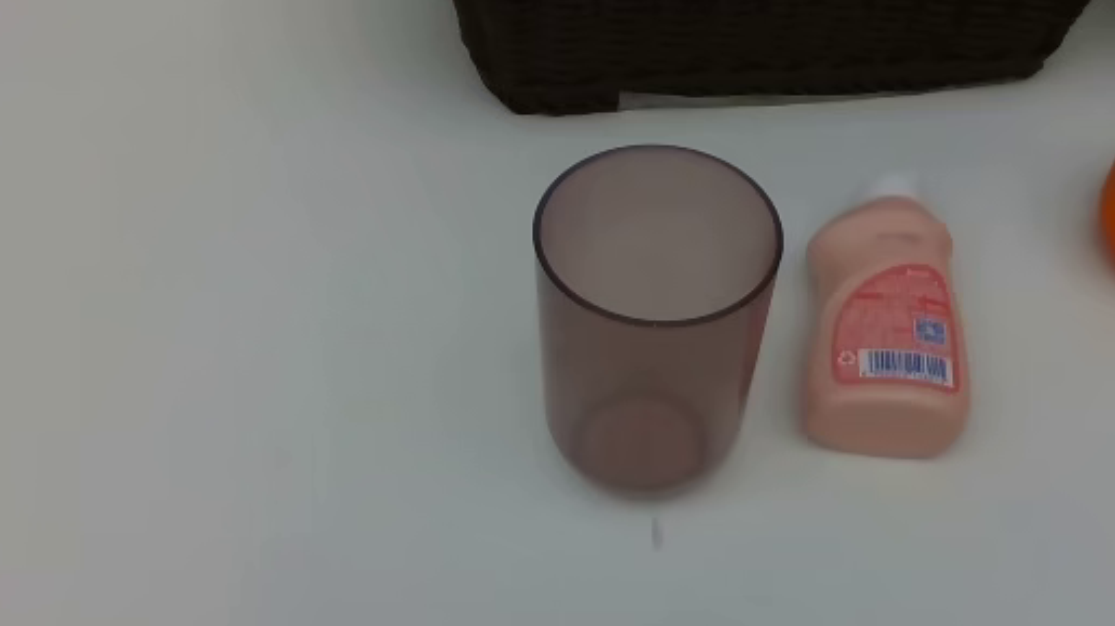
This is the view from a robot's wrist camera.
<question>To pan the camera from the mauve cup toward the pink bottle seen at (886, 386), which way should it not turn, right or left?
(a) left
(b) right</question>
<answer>(a) left</answer>
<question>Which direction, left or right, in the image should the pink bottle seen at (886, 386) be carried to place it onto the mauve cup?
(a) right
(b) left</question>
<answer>(b) left</answer>
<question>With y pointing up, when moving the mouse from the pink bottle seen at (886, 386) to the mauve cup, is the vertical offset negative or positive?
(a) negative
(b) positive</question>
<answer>(b) positive</answer>
